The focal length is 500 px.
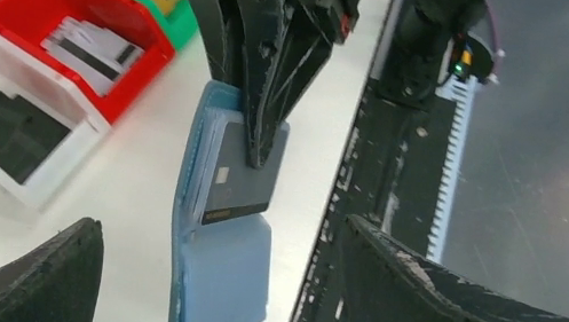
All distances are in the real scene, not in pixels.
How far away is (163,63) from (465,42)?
39.6cm

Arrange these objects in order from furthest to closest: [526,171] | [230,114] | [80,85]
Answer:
1. [526,171]
2. [80,85]
3. [230,114]

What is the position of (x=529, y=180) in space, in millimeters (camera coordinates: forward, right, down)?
(612, 282, 23)

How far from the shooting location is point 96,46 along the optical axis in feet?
1.840

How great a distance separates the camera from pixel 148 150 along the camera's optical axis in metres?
0.542

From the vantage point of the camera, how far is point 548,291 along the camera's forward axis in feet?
1.822

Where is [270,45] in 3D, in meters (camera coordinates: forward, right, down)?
(0.222, -0.007, -0.052)

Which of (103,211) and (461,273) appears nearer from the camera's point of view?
(103,211)

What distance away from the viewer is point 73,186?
508 mm

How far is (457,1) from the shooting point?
541 millimetres

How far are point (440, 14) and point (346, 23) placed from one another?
0.344 metres

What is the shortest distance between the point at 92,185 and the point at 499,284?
1.456 ft

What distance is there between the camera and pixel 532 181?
611 millimetres

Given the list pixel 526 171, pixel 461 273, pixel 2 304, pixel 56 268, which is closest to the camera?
pixel 2 304

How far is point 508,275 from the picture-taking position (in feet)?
1.820

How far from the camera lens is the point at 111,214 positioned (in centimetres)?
50.3

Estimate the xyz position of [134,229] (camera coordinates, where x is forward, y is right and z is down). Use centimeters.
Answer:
(50.1, -15.7, 7.2)

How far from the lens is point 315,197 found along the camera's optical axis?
1.824ft

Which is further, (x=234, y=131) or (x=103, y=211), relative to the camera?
(x=103, y=211)

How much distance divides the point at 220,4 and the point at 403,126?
436mm

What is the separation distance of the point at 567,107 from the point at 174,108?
1.624 ft

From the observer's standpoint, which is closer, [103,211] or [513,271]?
[103,211]

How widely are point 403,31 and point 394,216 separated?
0.769 ft
